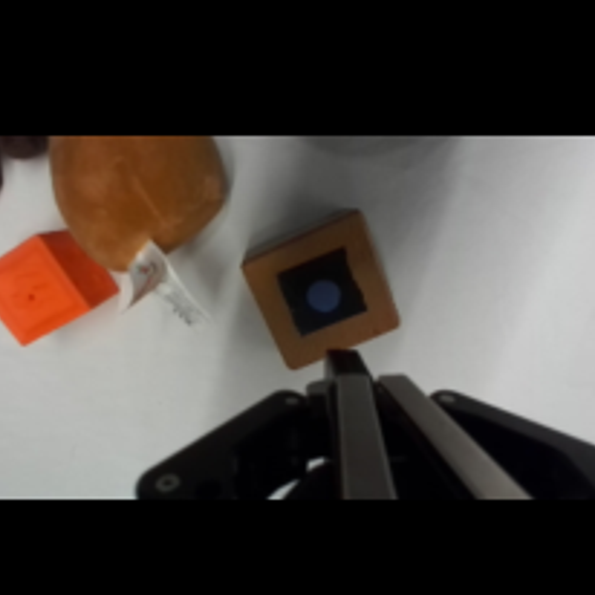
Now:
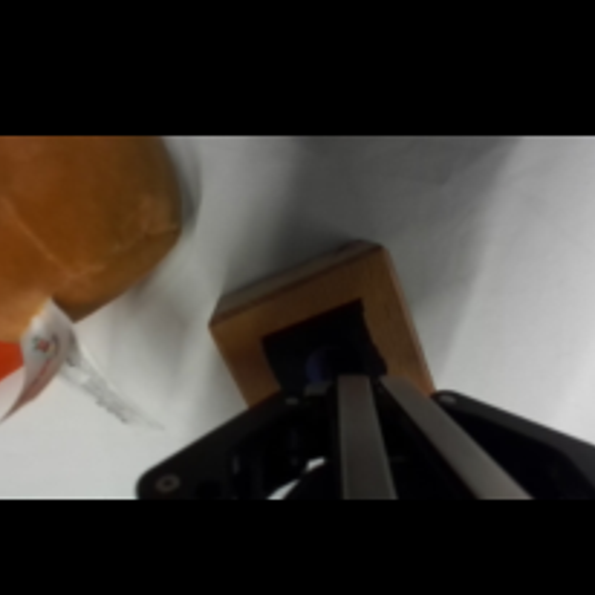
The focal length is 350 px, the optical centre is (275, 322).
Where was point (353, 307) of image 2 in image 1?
[339, 253]
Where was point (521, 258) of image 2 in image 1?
[464, 223]
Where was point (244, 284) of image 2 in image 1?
[263, 241]
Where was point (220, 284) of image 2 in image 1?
[247, 241]
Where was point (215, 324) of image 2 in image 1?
[245, 265]
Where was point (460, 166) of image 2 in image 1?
[419, 155]
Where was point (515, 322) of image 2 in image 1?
[461, 271]
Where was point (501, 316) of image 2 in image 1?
[451, 266]
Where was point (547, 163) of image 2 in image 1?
[481, 153]
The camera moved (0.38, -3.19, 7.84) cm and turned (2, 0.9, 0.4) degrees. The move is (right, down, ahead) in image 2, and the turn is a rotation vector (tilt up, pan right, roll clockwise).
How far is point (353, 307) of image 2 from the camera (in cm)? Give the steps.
Match in image 1: (339, 253)
Lens distortion: small
Corrected for the turn = (339, 253) rotated by (-2, -0.9, -0.4) degrees = (333, 265)
Parallax in y = 265 − 307 = -42 px
Pixels from centre = 265 − 322 = -57 px
Depth = (focal length × move down − pixels from centre × move ahead) ÷ parallax = (350 × (-3.19) − (-57) × 7.84) ÷ (-42) = (-1116.5 − (-446.88)) ÷ (-42) = -669.62 ÷ (-42) = 15.9 cm
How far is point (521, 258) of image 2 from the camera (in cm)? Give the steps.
Match in image 1: (464, 223)
Lens distortion: small
Corrected for the turn = (464, 223) rotated by (-2, -0.9, -0.4) degrees = (455, 236)
Parallax in x = 455 − 521 = -66 px
Pixels from centre = 455 − 275 = 180 px
Depth = (focal length × move right − pixels from centre × move ahead) ÷ parallax = (350 × 0.38 − 180 × 7.84) ÷ (-66) = (133 − 1411.2) ÷ (-66) = -1278.2 ÷ (-66) = 19.4 cm
